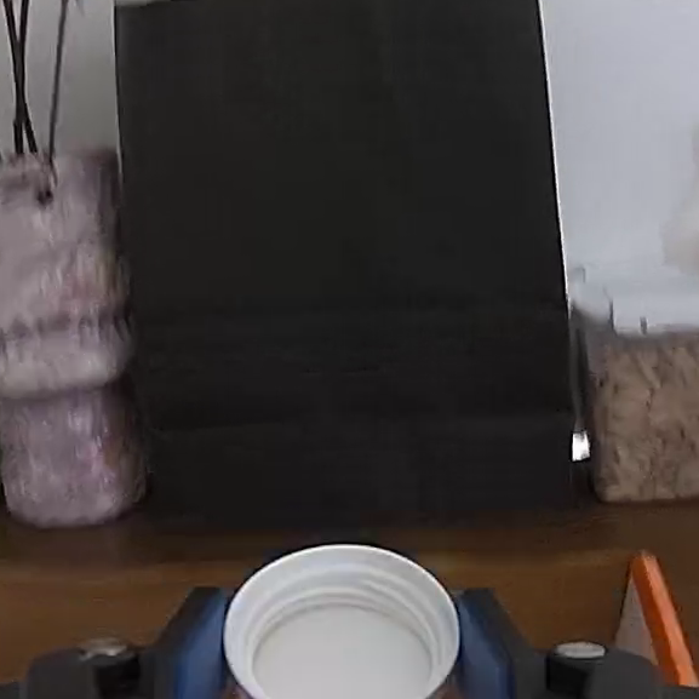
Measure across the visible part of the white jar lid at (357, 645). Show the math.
True size ≈ 3.4 cm
Opposite edges: (238, 686), (458, 612)
Apparent size = √((458 − 238)² + (686 − 612)²) = 232 px
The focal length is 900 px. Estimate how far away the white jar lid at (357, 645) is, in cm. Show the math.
Depth = focal length × true size ÷ apparent size = 900 × 3.4 ÷ 232 = 13.2 cm
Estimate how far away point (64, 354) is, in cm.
54.2
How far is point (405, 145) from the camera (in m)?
0.482
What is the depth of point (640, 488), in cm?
51.7
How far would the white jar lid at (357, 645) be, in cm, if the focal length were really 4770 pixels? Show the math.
Depth = focal length × true size ÷ apparent size = 4770 × 3.4 ÷ 232 = 69.9 cm
